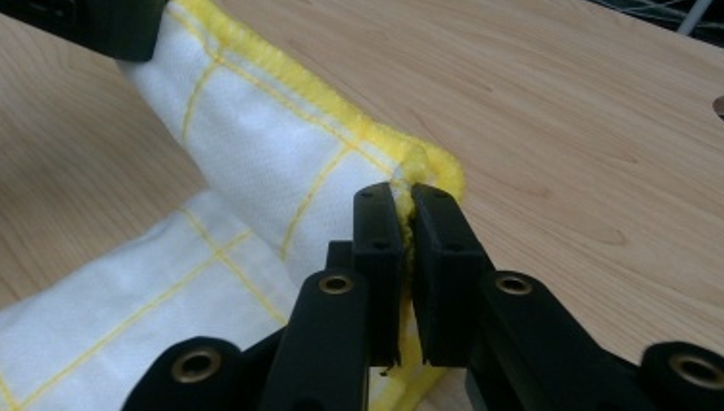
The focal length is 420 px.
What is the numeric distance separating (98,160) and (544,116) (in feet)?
0.880

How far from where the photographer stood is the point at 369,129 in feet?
0.341

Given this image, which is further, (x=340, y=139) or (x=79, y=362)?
(x=79, y=362)

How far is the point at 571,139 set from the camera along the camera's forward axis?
0.256m

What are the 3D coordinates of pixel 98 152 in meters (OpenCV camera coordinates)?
(-0.147, -0.030, 0.230)

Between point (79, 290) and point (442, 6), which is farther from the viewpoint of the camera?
point (442, 6)

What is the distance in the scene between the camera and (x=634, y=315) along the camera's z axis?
18.1 cm

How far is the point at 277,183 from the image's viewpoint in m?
0.109

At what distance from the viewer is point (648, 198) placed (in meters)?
0.227

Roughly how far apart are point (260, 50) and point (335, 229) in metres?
0.059

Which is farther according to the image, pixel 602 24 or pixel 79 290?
pixel 602 24

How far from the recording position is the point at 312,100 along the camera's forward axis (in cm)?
11.1

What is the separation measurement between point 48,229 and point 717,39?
2146 millimetres

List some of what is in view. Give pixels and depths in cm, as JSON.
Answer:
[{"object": "cloth", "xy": [269, 173], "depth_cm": 11.1}]

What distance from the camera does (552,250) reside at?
0.202m

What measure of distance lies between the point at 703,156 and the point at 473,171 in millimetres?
145

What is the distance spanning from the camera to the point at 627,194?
0.748ft

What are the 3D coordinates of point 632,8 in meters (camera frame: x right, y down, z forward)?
(1.103, -0.803, 1.690)
